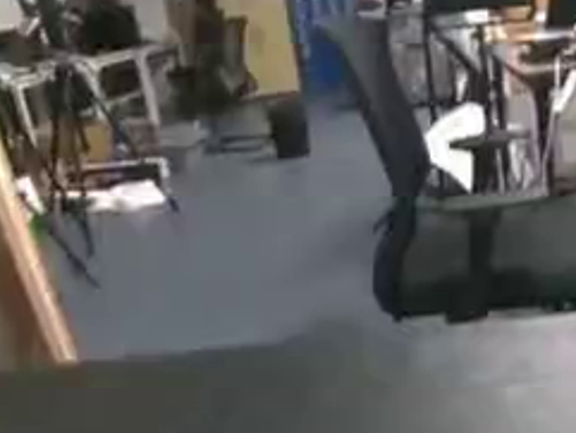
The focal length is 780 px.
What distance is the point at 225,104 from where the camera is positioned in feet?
23.584

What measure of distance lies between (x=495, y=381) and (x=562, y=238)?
126.3cm

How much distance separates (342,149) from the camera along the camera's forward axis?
18.055ft

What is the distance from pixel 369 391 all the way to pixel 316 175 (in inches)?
173.93

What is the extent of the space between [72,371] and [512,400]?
0.368m

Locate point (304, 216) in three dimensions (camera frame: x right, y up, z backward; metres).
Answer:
(0.102, -0.007, -4.087)

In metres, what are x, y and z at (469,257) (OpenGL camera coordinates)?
(0.365, -0.081, -1.525)

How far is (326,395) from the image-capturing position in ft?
1.761

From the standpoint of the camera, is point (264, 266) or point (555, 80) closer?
point (555, 80)

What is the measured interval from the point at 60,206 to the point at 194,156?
1.683m

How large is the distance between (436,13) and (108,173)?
3.397m

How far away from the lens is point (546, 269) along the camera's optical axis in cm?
155.2

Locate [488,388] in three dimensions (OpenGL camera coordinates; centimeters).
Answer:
(13.5, -11.5, -50.1)

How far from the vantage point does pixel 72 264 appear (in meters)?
3.910

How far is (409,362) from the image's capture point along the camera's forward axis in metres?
0.559

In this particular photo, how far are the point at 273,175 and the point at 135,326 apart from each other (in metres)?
2.235

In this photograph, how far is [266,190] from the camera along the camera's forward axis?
4810 mm

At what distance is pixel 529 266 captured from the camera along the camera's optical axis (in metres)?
1.556

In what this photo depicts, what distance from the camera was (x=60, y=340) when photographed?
1266 millimetres
